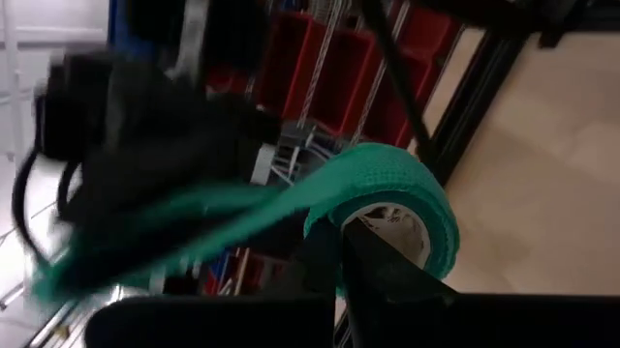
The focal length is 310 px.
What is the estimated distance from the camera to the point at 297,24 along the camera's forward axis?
5.552 feet

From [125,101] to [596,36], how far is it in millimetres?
419

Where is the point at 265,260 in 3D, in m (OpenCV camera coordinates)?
(-0.628, 1.141, 4.266)

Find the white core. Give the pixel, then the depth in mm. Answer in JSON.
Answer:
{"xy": [389, 217], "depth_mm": 108}

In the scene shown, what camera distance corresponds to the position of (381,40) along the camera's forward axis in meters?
0.404

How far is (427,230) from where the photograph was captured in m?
0.107

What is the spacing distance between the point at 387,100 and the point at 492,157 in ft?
4.997

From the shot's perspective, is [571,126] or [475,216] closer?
[571,126]

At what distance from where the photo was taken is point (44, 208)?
3.148 metres

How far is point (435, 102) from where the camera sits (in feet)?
1.930

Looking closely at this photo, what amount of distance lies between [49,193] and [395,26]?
142.07 inches

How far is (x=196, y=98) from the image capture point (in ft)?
0.462

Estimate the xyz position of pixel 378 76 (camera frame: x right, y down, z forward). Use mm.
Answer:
(373, -564, 1759)

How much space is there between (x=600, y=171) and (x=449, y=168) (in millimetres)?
217

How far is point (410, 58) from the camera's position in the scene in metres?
1.783

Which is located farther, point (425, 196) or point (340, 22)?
point (340, 22)

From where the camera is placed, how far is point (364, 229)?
0.093 m

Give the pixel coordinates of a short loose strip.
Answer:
(229,232)

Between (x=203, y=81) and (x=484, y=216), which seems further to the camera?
(x=484, y=216)
